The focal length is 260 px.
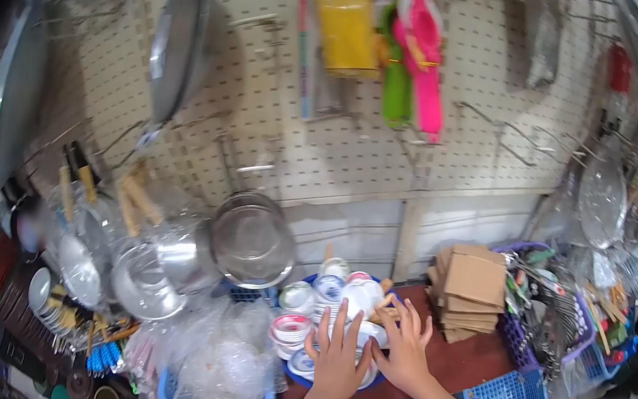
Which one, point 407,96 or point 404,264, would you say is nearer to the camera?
point 407,96

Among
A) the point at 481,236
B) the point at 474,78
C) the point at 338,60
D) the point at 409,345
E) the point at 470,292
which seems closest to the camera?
the point at 338,60

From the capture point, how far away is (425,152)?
0.496 m

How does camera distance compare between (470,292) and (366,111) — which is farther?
(470,292)

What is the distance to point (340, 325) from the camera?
356 millimetres

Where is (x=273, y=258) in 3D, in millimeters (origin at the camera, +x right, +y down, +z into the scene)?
(-98, 124, 524)

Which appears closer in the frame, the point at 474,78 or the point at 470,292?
the point at 474,78

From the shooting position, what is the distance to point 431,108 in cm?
28.6

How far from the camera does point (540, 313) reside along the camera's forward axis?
1.335 ft

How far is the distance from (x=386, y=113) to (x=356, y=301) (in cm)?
39.3

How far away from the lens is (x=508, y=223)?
0.697m

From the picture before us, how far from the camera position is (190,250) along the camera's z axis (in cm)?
43.6

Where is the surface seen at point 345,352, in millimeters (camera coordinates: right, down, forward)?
(35, 226, 329)

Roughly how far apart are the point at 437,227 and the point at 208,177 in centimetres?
64.6

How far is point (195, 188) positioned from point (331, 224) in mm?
353

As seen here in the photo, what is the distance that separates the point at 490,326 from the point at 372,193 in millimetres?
489

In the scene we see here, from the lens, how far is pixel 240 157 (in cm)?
49.8

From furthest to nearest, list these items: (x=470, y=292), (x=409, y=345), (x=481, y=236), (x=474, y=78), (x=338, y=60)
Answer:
(x=481, y=236) > (x=470, y=292) > (x=474, y=78) > (x=409, y=345) > (x=338, y=60)

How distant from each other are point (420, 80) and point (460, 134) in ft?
0.853

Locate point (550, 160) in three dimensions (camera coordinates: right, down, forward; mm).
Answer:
(619, -121, 469)

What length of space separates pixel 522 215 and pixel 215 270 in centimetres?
92.9

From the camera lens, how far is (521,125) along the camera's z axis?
426 millimetres

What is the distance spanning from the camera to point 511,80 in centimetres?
37.0
